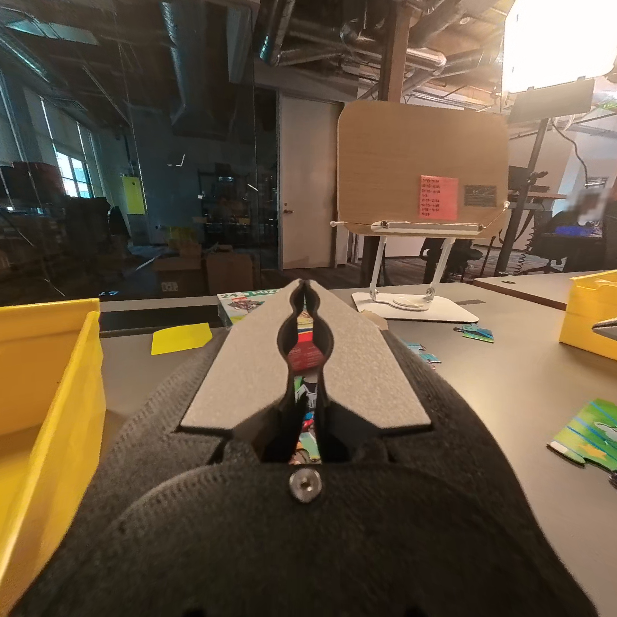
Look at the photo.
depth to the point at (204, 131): 401 cm
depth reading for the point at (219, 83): 369 cm
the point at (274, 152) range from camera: 391 cm
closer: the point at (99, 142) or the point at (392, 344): the point at (392, 344)
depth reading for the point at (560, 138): 481 cm
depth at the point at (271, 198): 412 cm
